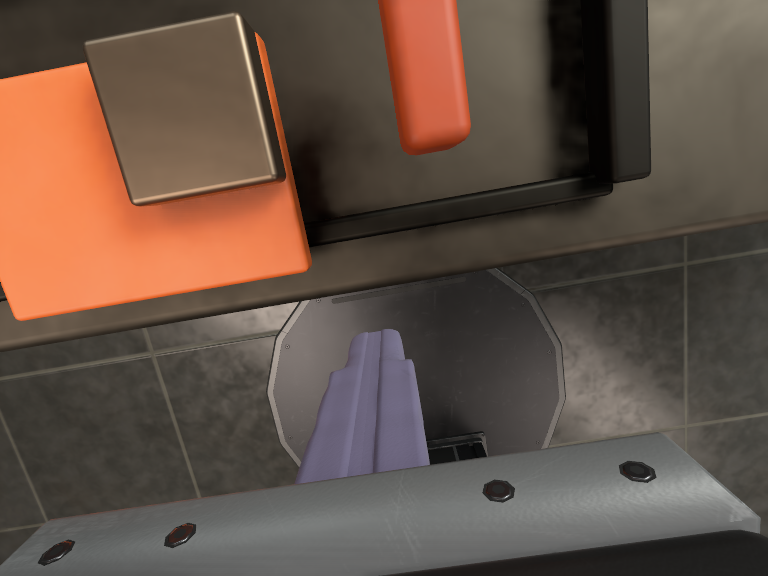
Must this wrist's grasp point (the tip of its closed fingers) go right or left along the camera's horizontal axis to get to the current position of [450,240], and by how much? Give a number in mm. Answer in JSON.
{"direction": "right", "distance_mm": 35}

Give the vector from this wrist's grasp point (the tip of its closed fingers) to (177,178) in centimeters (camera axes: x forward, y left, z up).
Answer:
(-2.6, 7.7, 7.2)

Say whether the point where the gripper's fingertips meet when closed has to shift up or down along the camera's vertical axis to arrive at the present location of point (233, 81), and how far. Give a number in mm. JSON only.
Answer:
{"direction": "up", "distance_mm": 106}

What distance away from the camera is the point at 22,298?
187 mm

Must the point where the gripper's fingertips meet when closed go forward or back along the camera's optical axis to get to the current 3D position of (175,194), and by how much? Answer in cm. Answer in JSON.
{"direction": "back", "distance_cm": 2.4}

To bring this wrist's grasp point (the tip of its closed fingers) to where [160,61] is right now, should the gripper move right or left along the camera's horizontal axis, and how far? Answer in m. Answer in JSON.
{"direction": "left", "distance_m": 0.079}

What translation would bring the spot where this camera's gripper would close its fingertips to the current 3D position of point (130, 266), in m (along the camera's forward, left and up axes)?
(0.000, 0.111, 0.040)

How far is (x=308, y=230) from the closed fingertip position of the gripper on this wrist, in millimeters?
68

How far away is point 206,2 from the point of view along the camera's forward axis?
0.592ft

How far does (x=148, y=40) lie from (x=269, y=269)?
0.309ft

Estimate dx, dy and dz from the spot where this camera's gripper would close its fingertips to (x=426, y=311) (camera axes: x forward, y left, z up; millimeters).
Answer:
(583, -81, -13)

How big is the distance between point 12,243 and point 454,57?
0.200 metres

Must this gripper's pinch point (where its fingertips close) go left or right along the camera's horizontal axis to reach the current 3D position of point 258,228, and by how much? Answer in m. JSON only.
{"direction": "left", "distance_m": 0.053}

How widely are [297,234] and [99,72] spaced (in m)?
0.091

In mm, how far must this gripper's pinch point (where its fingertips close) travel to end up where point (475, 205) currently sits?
83

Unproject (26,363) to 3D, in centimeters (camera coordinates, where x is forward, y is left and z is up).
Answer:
(105.7, 92.2, -19.5)

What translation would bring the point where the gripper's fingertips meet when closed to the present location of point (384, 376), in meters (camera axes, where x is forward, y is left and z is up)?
(-0.051, -0.002, 0.002)

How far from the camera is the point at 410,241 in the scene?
0.205 metres

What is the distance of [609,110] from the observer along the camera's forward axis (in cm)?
17.2

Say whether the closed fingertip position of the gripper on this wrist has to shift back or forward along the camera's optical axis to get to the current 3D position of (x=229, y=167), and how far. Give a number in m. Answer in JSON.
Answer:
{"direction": "back", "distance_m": 0.027}
